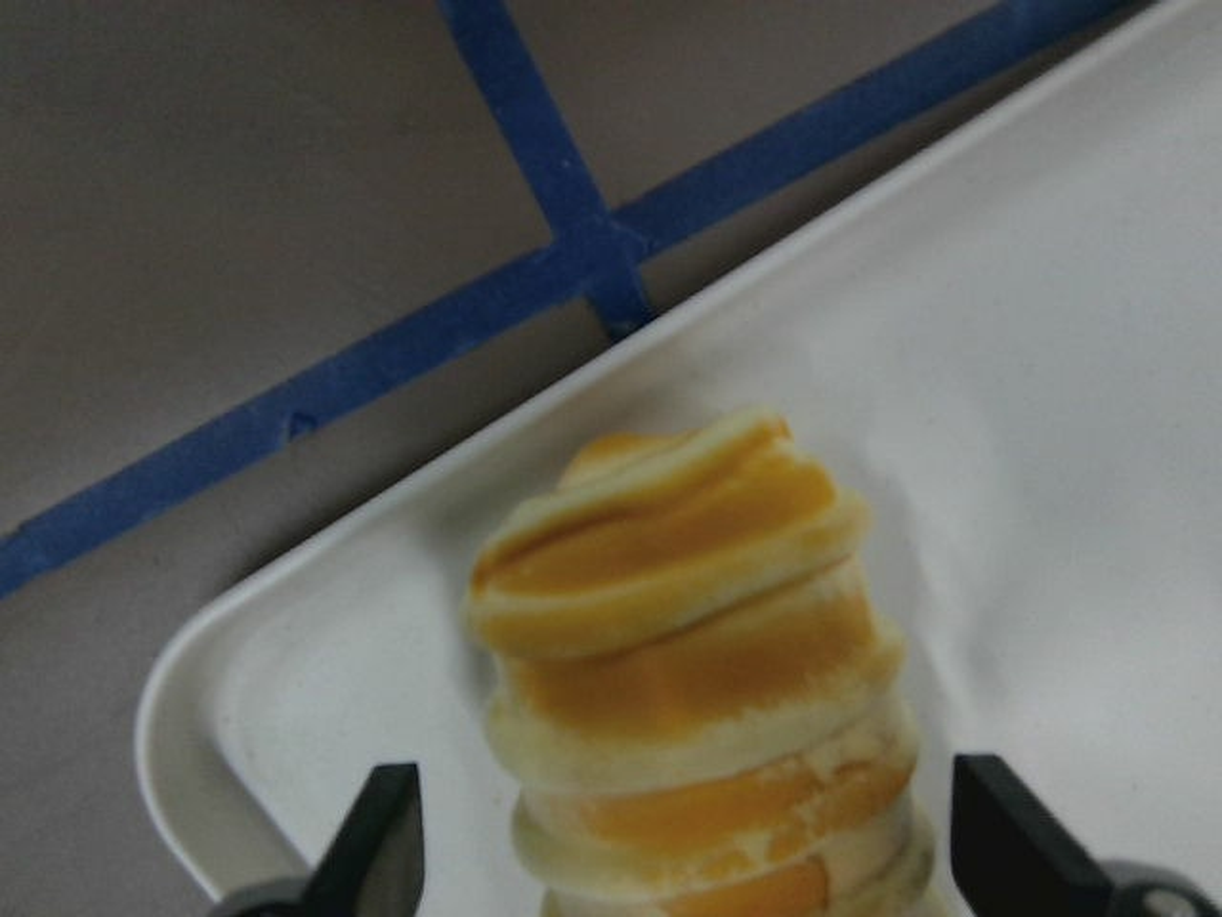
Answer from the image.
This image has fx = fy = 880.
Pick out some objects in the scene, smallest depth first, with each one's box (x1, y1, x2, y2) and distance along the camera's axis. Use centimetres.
spiral bread roll: [466, 409, 932, 917]; 12.2 cm
blue tape: [0, 0, 1128, 598]; 15.1 cm
white tray: [137, 0, 1222, 917]; 15.5 cm

